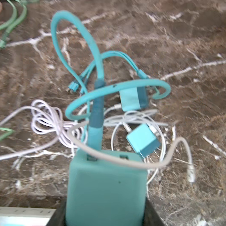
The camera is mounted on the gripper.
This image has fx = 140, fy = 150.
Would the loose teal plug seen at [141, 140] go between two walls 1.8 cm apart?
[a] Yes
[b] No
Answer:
[b] No
